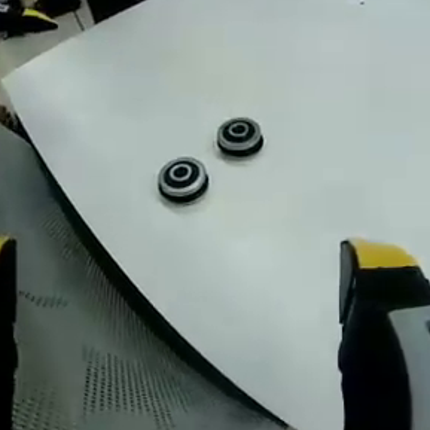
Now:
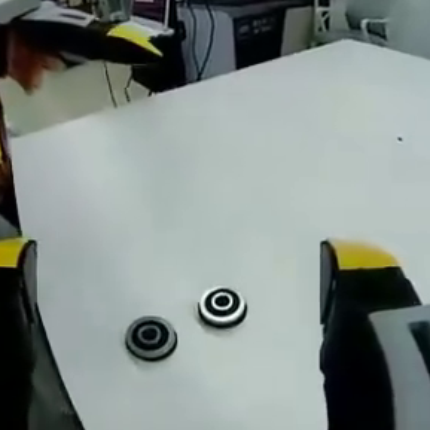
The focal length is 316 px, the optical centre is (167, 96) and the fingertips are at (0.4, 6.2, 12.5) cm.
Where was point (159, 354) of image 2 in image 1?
[193, 191]
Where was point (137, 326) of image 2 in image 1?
[167, 169]
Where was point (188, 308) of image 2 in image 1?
[206, 145]
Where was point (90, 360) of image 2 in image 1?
[128, 220]
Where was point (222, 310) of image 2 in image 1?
[240, 137]
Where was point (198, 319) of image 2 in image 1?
[218, 152]
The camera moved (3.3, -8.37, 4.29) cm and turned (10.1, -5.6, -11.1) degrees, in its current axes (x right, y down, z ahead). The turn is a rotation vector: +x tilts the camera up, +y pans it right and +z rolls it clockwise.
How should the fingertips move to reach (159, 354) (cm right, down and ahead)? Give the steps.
In image 1: (193, 191)
Lens distortion: too large to triangulate
Depth ≈ 19.3 cm
Right of the camera ≈ -0.6 cm
Down from the camera ≈ 21.0 cm
From the fingertips = (right, down, depth) - fingertips = (-0.6, 21.0, 19.3) - (0.4, 6.2, 12.5) = (-1.0, 14.8, 6.8) cm
Between the fingers? no
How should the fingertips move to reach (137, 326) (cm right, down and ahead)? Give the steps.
In image 1: (167, 169)
Lens distortion: too large to triangulate
Depth ≈ 21.8 cm
Right of the camera ≈ -2.6 cm
Down from the camera ≈ 19.8 cm
From the fingertips = (right, down, depth) - fingertips = (-2.6, 19.8, 21.8) - (0.4, 6.2, 12.5) = (-3.0, 13.6, 9.3) cm
Between the fingers? no
